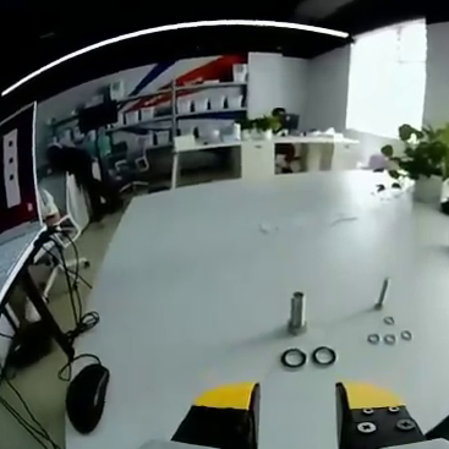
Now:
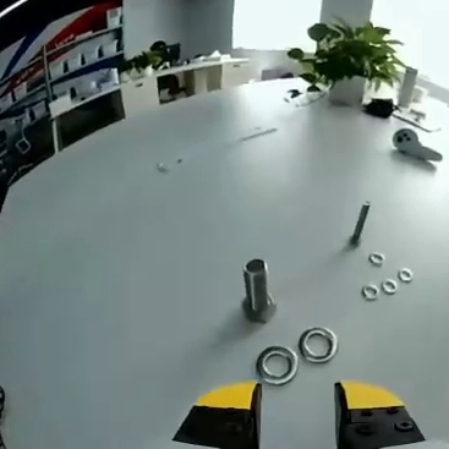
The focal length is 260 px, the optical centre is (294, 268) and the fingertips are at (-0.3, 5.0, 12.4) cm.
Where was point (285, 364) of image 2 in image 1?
[300, 358]
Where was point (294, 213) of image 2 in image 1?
[344, 280]
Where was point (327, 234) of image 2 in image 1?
[362, 297]
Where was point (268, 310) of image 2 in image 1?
[301, 328]
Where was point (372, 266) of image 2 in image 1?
[384, 323]
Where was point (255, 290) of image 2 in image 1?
[295, 312]
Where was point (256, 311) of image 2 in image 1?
[293, 326]
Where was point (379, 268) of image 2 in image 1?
[389, 326]
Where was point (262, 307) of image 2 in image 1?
[297, 325]
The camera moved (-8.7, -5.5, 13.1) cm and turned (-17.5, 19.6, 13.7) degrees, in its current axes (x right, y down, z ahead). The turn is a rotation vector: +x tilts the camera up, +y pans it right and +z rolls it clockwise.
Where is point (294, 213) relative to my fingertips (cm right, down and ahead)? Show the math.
Match in image 1: (344, 280)
Lens distortion: small
Without the rotation = (344, 280) rotated by (17.5, -19.6, -13.7) degrees = (246, 197)
Shift in x = 246 - 294 = -48 px
Pixels from centre = 246 - 294 = -48 px
Depth = (focal length · move right - pixels from centre · move ahead) / shift = (260 · (-8.7) - (-48) · 13.1) / (-48) = (-2262 - (-628.8)) / (-48) = -1633.2 / (-48) = 34.0 cm
Right of the camera ≈ -0.1 cm
Down from the camera ≈ -7.4 cm
Offset = (right, down, depth) - fingertips = (-0.1, -7.4, 34.0) - (-0.3, 5.0, 12.4) = (0.2, -12.4, 21.6) cm
Between the fingers? no
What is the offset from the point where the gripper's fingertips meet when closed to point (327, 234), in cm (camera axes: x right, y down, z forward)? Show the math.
Match in image 1: (362, 297)
Lens distortion: small
Without the rotation = (362, 297) rotated by (17.5, -19.6, -13.7) degrees = (267, 211)
Shift in x = 267 - 327 = -60 px
Pixels from centre = 267 - 294 = -27 px
Depth = (focal length · move right - pixels from centre · move ahead) / shift = (260 · (-8.7) - (-27) · 13.1) / (-60) = (-2262 - (-353.7)) / (-60) = -1908.3 / (-60) = 31.8 cm
Right of the camera = (x - centre x) · depth / focal length = (327 - 294) · 31.8 / 260 = 4.0 cm
Down from the camera = (y - centre y) · depth / focal length = (234 - 268) · 31.8 / 260 = -4.2 cm
Offset = (right, down, depth) - fingertips = (4.0, -4.2, 31.8) - (-0.3, 5.0, 12.4) = (4.3, -9.2, 19.4) cm
Between the fingers? no
